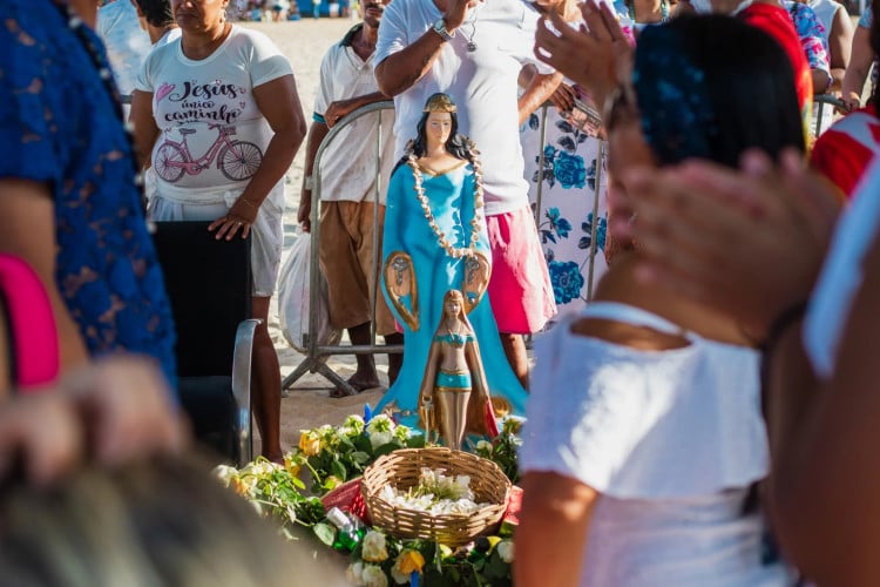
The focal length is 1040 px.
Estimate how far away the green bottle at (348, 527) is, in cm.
273.6
